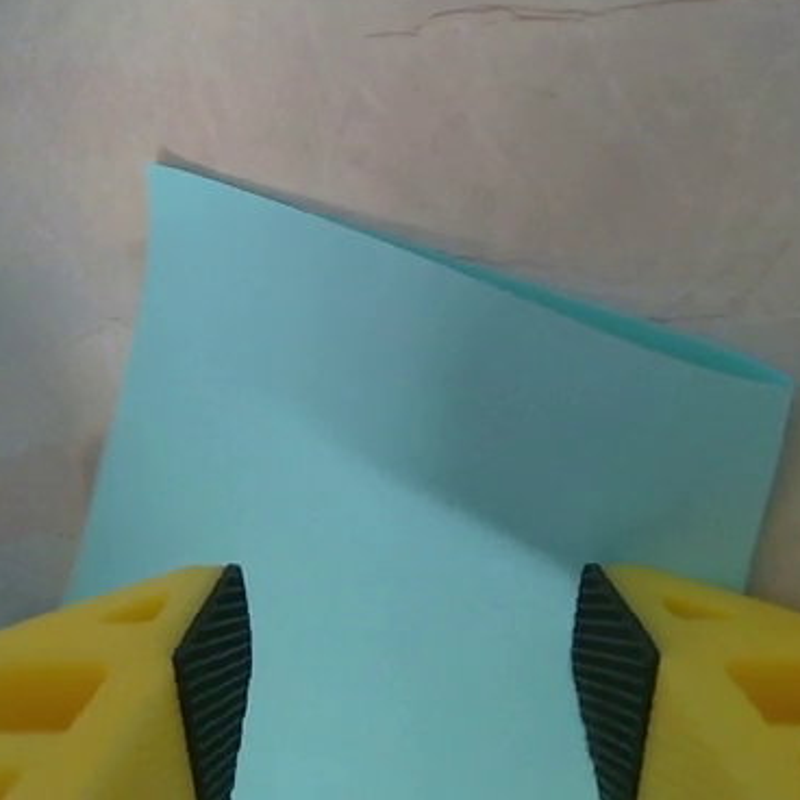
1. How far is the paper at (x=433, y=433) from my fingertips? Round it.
0.02 m
